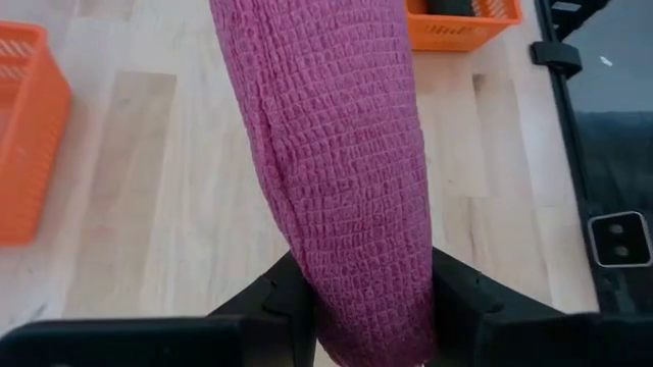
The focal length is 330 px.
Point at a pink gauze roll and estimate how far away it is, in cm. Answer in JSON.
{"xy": [316, 52], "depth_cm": 7.0}
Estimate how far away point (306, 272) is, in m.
0.074
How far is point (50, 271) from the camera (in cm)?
23.2
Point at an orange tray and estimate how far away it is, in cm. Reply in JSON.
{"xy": [35, 90], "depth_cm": 21.7}
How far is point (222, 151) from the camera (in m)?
0.277
